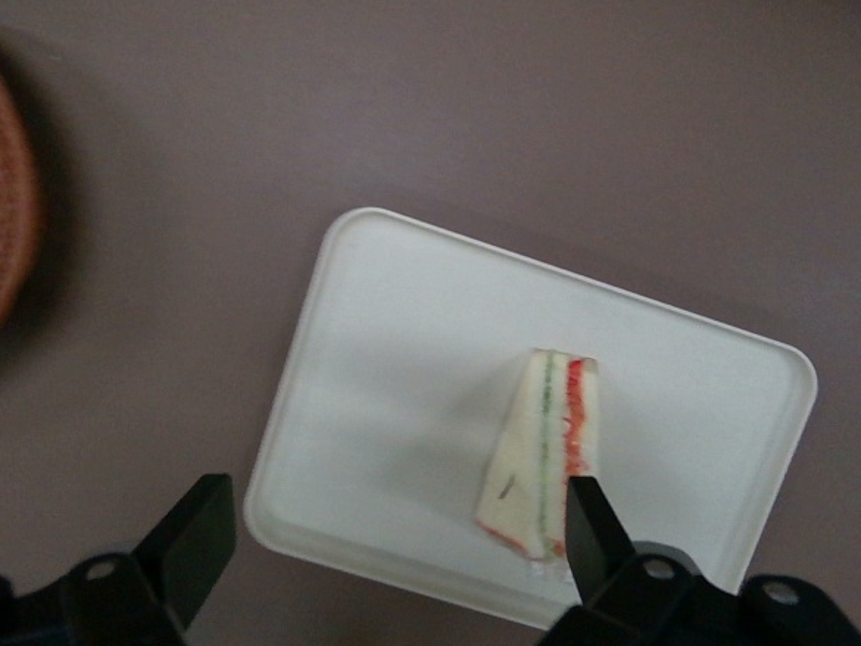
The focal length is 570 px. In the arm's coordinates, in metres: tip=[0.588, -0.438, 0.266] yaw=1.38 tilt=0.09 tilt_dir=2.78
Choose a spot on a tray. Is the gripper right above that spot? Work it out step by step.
Tray: at (424, 318)
Going straight down, the gripper lands at: (423, 345)
Gap right in the picture ≈ 0.001 m
Gap up in the picture ≈ 0.020 m
Picture right, in the arm's axes = (cos(yaw), sin(yaw)) = (cos(1.38), sin(1.38)) = (0.190, 0.982)
Picture up, in the arm's axes = (-sin(yaw), cos(yaw)) = (-0.982, 0.190)
Move = gap right * picture right + gap up * picture up = 0.001 * (0.190, 0.982) + 0.020 * (-0.982, 0.190) = (-0.019, 0.005) m
Target = tip + move = (0.588, -0.438) + (-0.019, 0.005) = (0.569, -0.433) m
Distance to move = sqrt((-0.019)^2 + 0.005^2) = 0.01965 m
Lined up (within 0.02 m)? 0.01965 < 0.02, so yes
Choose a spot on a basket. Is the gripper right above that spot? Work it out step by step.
Basket: at (3, 164)
Going straight down, the gripper lands at: (423, 345)
Gap right in the picture ≈ -0.256 m
Gap up in the picture ≈ 0.126 m
Picture right, in the arm's axes = (cos(yaw), sin(yaw)) = (cos(1.38), sin(1.38)) = (0.190, 0.982)
Picture up, in the arm's axes = (-sin(yaw), cos(yaw)) = (-0.982, 0.190)
Move = gap right * picture right + gap up * picture up = -0.256 * (0.190, 0.982) + 0.126 * (-0.982, 0.190) = (-0.172, -0.227) m
Target = tip + move = (0.588, -0.438) + (-0.172, -0.227) = (0.416, -0.665) m
Distance to move = sqrt((-0.172)^2 + (-0.227)^2) = 0.285 m
Lined up (within 0.02 m)? 0.285 >= 0.02, so no
